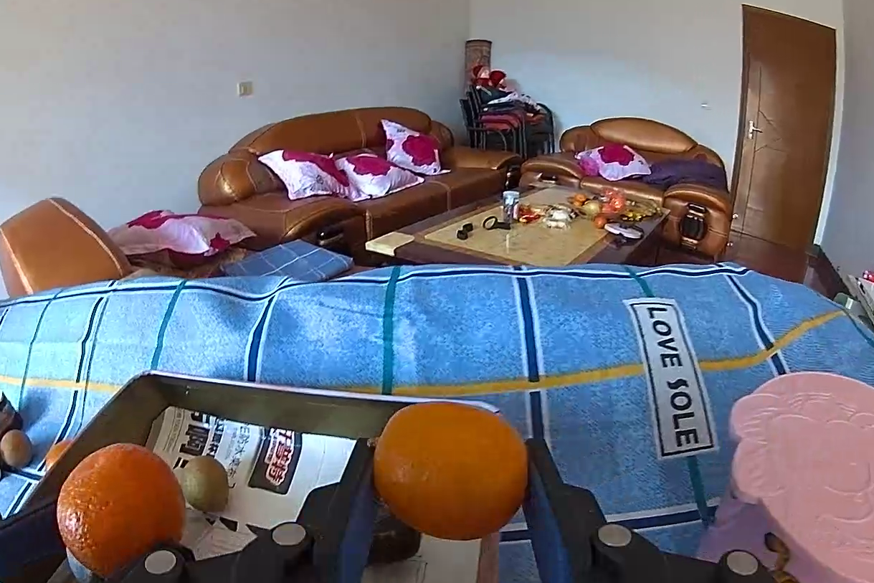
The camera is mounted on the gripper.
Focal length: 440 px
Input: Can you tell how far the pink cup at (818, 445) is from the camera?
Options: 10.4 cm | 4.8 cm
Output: 10.4 cm
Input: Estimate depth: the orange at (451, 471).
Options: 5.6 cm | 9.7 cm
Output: 9.7 cm
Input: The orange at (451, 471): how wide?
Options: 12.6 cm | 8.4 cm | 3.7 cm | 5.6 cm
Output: 3.7 cm
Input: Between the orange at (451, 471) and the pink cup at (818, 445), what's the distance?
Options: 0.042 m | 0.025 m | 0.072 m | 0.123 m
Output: 0.123 m
